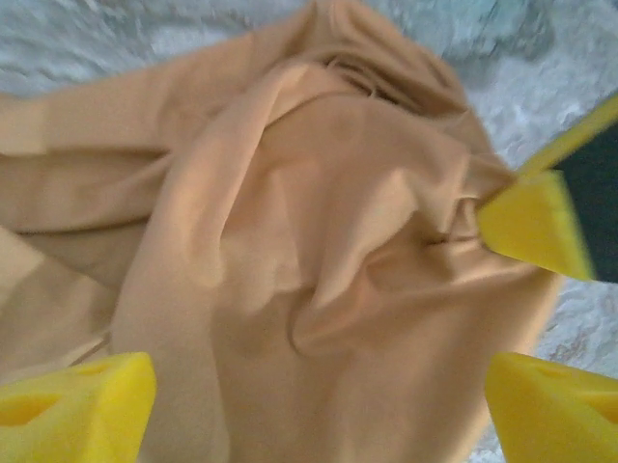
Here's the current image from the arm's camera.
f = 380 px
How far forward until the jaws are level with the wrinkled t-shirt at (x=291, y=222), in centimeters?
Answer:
About 7.9cm
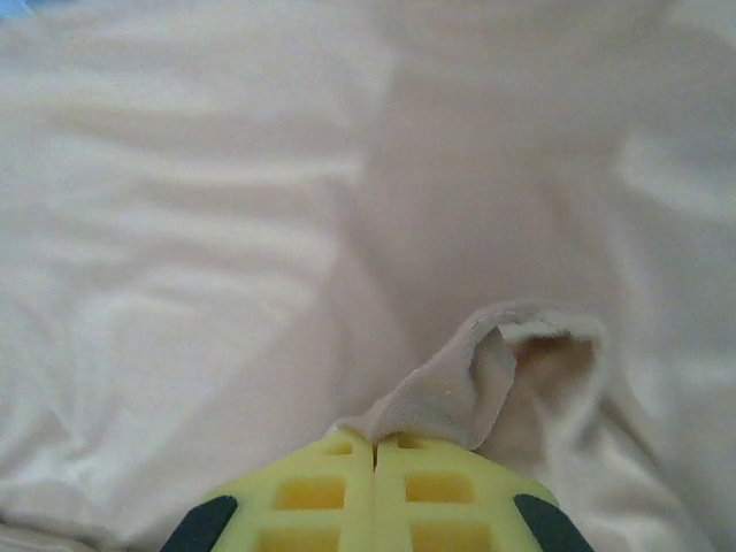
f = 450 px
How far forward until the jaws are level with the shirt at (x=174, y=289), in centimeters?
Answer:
About 10.8cm
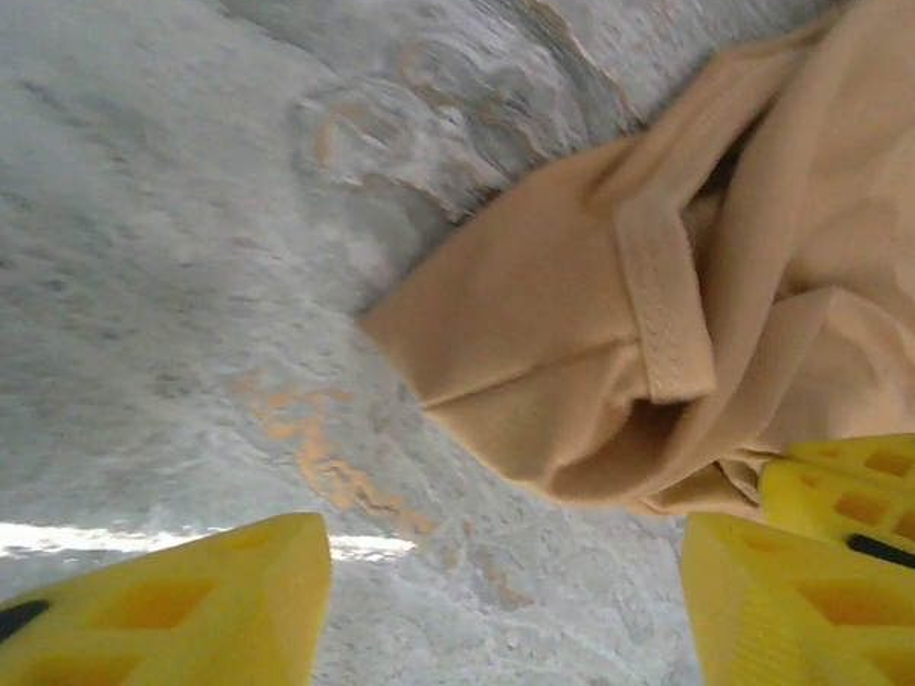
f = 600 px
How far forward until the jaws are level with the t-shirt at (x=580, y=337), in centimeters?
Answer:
About 5.4cm
